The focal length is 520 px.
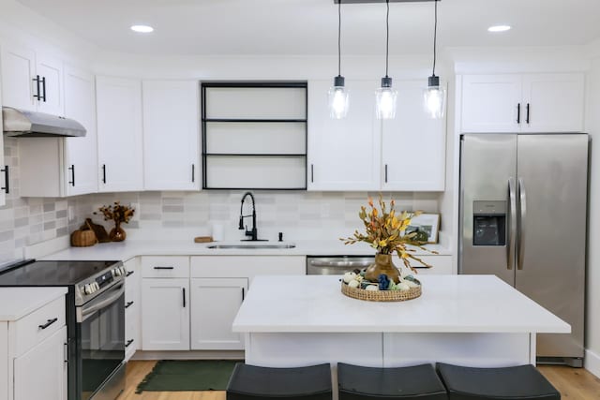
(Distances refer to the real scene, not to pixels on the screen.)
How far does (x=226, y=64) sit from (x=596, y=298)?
335cm

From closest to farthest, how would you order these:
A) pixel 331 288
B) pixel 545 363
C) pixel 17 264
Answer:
pixel 331 288 < pixel 17 264 < pixel 545 363

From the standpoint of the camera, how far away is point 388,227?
254 cm

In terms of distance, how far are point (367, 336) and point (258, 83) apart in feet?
8.90

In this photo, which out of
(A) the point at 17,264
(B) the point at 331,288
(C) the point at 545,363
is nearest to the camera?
(B) the point at 331,288

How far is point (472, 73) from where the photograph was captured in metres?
3.96

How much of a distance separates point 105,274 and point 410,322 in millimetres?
1897

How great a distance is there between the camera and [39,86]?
10.3 ft

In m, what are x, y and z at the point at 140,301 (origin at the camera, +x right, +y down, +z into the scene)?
(-1.23, 0.78, 4.03)

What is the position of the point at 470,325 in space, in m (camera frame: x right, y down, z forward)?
(0.70, 0.52, 2.16)

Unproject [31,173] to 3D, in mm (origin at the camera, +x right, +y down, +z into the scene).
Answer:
(-1794, -175, 3490)

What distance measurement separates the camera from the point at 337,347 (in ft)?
7.70

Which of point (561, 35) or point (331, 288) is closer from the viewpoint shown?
point (331, 288)

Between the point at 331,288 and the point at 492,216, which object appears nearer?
the point at 331,288

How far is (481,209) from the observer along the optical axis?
154 inches

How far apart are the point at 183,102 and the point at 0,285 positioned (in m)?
2.04

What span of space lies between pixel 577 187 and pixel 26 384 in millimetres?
3755

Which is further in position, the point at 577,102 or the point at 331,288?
the point at 577,102

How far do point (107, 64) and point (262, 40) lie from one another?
1.30 metres

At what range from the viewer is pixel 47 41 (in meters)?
3.25

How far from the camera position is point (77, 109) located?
3695 mm

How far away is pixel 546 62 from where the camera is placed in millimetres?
3926

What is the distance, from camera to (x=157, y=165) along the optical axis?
427 centimetres
